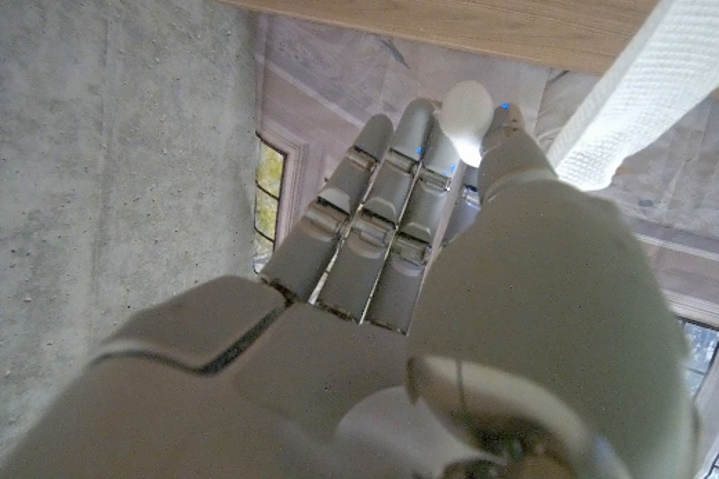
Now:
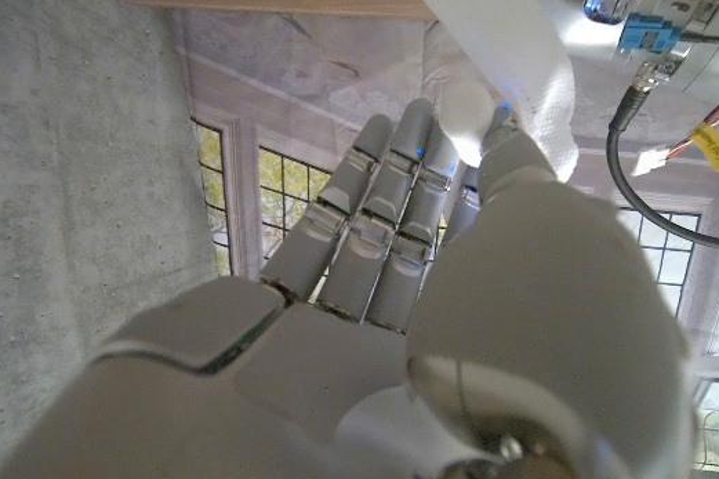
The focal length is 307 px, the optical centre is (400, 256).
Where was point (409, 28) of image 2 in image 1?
[528, 74]
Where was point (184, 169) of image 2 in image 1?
[238, 181]
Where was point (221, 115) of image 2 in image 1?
[289, 137]
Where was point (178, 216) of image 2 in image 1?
[222, 231]
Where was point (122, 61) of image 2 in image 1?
[195, 62]
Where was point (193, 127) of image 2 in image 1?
[257, 142]
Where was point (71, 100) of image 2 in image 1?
[131, 100]
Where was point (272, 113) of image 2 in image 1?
[347, 146]
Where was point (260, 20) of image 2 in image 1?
[354, 39]
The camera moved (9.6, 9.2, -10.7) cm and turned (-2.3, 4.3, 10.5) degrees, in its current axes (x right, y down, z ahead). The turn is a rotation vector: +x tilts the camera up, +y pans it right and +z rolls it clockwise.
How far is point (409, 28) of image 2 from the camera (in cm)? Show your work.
Same point in image 1: (528, 74)
Lens distortion: small, but non-square pixels can throw off triangulation
Depth by eye ~ 58.6 cm
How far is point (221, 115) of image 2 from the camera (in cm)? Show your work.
Same point in image 1: (289, 137)
Lens distortion: small, but non-square pixels can throw off triangulation
Depth by eye ~ 62.8 cm
